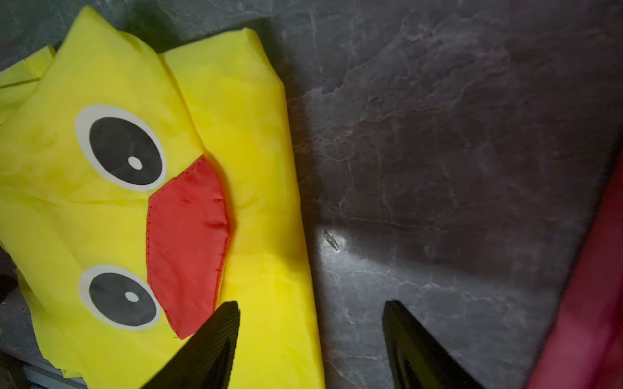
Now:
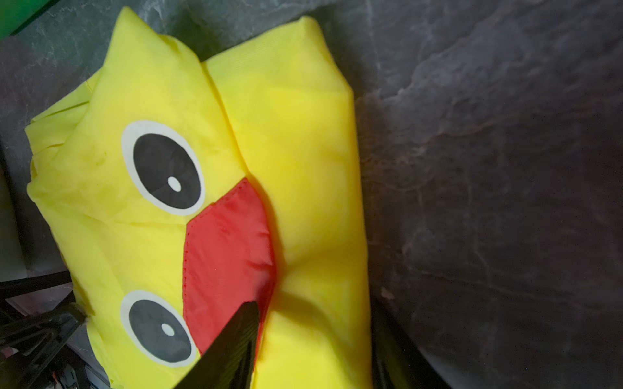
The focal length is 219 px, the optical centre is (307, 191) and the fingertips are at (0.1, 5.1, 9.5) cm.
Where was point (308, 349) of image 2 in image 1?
[261, 285]
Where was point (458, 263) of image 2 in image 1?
[373, 210]
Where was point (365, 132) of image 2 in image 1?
[312, 118]
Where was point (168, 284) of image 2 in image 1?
[131, 254]
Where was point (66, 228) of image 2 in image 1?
[8, 212]
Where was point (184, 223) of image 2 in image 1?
[146, 197]
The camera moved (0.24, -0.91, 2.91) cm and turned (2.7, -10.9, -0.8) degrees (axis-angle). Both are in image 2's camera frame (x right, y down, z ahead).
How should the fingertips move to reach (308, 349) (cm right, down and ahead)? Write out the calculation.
Match in image 1: (261, 285)
Lens distortion: small
Corrected for the turn = (261, 285) rotated by (-2.7, 10.9, 0.8) degrees = (301, 295)
Shift in y = 295 - 349 = -54 px
Pixels from centre = 295 - 191 = 104 px
Depth = (focal length × move down - pixels from centre × move ahead) / shift = (219 × (-0.91) - 104 × 2.91) / (-54) = (-199.29 - 302.64) / (-54) = -501.93 / (-54) = 9.3 cm
Right of the camera ≈ 0.0 cm
Down from the camera ≈ 6.3 cm
Offset = (right, down, depth) - fingertips = (0.0, 6.3, 9.3) - (0.1, 5.1, 9.5) = (-0.1, 1.2, -0.2) cm
Between the fingers? yes
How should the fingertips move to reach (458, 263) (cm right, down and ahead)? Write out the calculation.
Match in image 1: (373, 210)
Lens distortion: small
Corrected for the turn = (373, 210) rotated by (-2.7, 10.9, 0.8) degrees = (422, 224)
Shift in y = 224 - 263 = -39 px
Pixels from centre = 224 - 191 = 33 px
Depth = (focal length × move down - pixels from centre × move ahead) / shift = (219 × (-0.91) - 33 × 2.91) / (-39) = (-199.29 - 96.03) / (-39) = -295.32 / (-39) = 7.6 cm
Right of the camera ≈ 5.2 cm
Down from the camera ≈ 2.3 cm
Offset = (right, down, depth) - fingertips = (5.2, 2.3, 7.6) - (0.1, 5.1, 9.5) = (5.1, -2.8, -1.9) cm
Between the fingers? no
